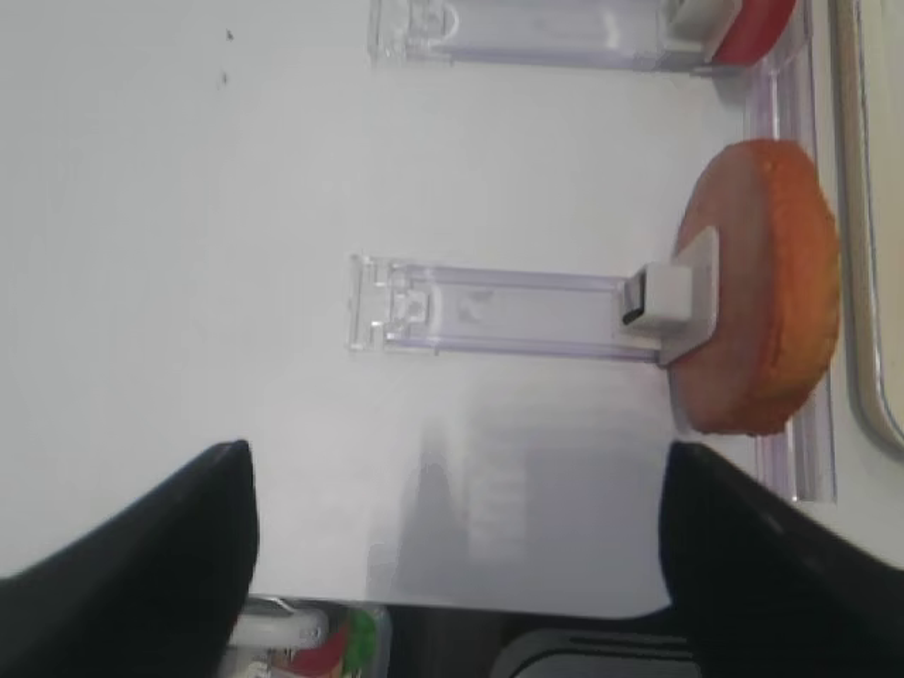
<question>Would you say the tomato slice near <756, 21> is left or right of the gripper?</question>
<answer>Right for the tomato slice near <756, 21>.</answer>
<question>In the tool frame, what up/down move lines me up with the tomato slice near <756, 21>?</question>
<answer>You'd move 74 mm up.</answer>
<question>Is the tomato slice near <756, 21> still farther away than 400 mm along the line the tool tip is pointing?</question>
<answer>No</answer>
